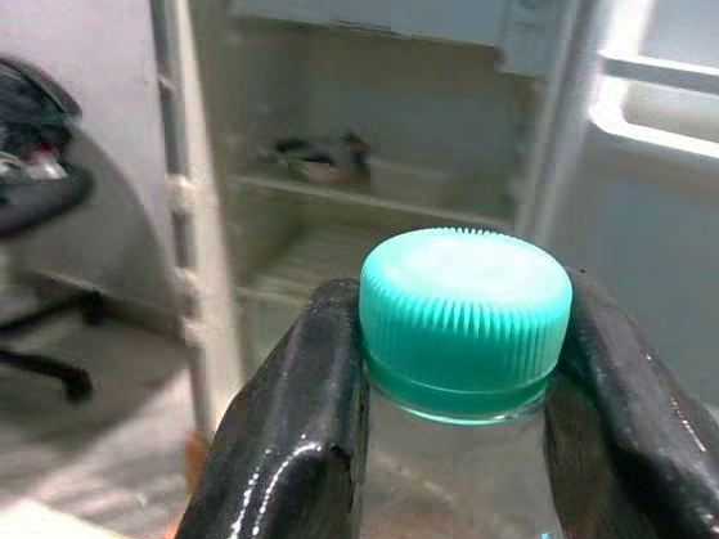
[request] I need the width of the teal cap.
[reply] Roughly 2.8 centimetres.
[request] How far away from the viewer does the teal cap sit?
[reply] Roughly 6.5 centimetres.
